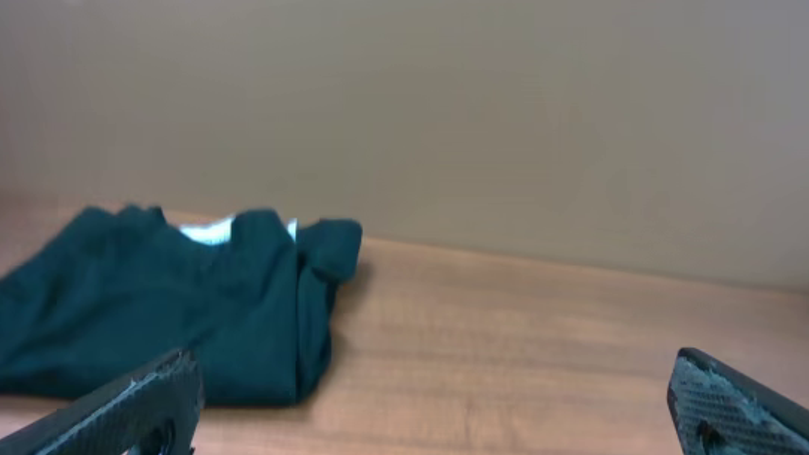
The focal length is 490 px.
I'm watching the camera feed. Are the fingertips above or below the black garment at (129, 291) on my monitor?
In the photo, the fingertips are below the black garment at (129, 291).
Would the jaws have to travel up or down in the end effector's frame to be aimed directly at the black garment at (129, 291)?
Move the gripper down.
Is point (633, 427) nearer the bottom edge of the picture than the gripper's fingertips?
Yes.
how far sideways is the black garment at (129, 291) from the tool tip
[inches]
9.7in to the left or so.
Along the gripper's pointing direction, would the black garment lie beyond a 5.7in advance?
Yes
